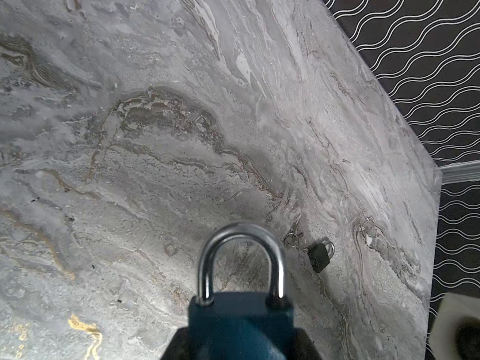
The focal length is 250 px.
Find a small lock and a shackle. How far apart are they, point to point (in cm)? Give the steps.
Small lock: at (320, 255), depth ≈ 36.3 cm
Shackle: at (242, 230), depth ≈ 8.8 cm
Gap in the image plane ≈ 13.2 cm
Depth gap = 36.3 - 8.8 = 27.5 cm
Straight-line distance = √(gap in the image plane² + depth gap²) = √(13.2² + 27.5²) = 30.5 cm
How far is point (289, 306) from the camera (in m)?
0.087
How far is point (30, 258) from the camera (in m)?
0.191
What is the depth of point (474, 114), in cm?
55.0
